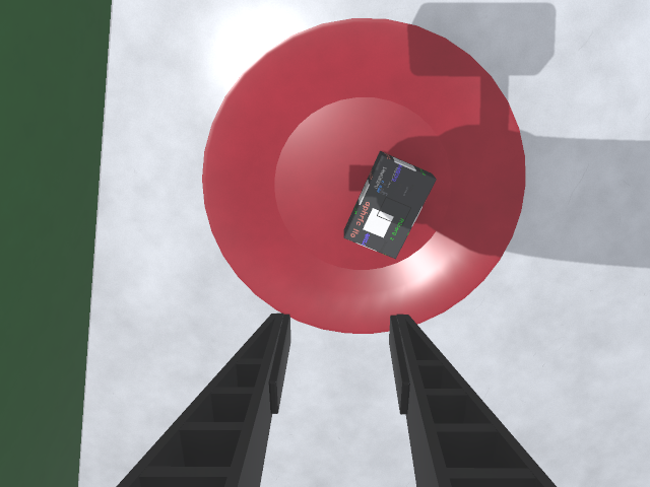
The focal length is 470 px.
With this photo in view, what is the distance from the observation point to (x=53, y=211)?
0.92m

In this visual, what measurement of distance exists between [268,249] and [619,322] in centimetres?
32.5

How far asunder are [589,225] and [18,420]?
3.599 ft

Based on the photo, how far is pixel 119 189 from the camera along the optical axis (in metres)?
0.39

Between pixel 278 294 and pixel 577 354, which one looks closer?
pixel 278 294

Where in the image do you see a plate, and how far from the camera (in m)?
(325,154), 0.372 m

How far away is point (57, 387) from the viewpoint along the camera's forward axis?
44.15 inches

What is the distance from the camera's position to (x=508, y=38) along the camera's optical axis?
34.0 centimetres

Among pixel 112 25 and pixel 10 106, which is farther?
pixel 10 106

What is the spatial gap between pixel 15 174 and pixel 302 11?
2.150 ft

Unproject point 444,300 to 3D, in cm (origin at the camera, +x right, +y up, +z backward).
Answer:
(10.2, -4.9, -39.6)

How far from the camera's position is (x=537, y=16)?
33.4 centimetres

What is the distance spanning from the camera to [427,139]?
36.5 cm

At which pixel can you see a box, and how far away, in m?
(388, 205), 0.363 m

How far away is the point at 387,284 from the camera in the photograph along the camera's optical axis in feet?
1.33

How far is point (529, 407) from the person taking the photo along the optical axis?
458 millimetres

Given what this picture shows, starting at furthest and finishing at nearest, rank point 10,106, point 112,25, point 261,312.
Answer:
point 10,106 > point 261,312 > point 112,25

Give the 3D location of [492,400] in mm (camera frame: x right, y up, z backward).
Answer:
(165, -155, -456)

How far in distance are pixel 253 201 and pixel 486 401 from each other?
29.8 centimetres
